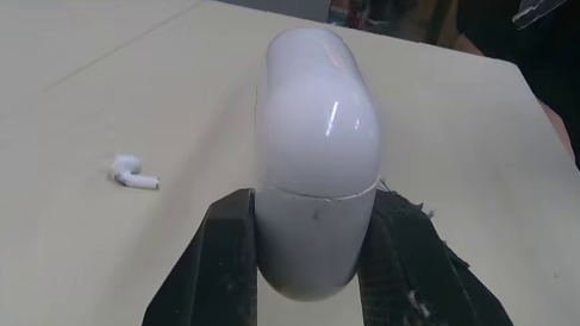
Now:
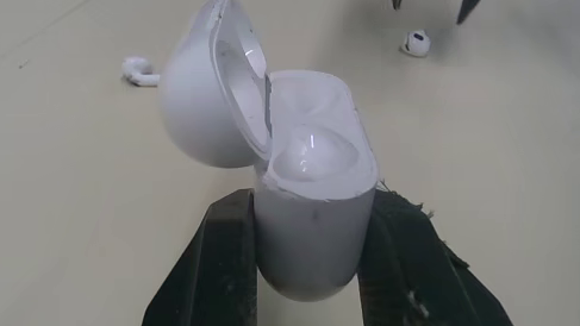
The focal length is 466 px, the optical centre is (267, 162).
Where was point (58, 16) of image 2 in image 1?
[39, 91]
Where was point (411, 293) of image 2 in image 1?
on the gripper
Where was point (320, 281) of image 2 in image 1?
on the gripper
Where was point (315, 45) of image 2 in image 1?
hidden
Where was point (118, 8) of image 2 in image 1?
[102, 90]
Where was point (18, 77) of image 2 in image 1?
out of view
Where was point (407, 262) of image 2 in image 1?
on the gripper
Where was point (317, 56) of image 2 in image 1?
hidden
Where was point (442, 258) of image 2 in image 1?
on the gripper
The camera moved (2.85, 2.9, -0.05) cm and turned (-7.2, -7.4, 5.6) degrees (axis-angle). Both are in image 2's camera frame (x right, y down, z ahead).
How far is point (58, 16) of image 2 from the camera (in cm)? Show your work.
In image 1: (39, 91)
Lens distortion: small
With the camera's turn undone = (39, 91) rotated by (7.2, 7.4, -5.6) degrees = (97, 54)
Parallax in x = 97 - 58 = 39 px
Pixels from centre = 97 - 267 = -170 px
Depth = (focal length * move right - pixels from centre * move ahead) / parallax = (466 * 2.85 - (-170) * (-0.05)) / 39 = (1328.1 - 8.5) / 39 = 1319.6 / 39 = 33.8 cm
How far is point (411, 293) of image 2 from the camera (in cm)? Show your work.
In image 1: it moves with the camera, so can't triangulate
Depth: about 6.4 cm
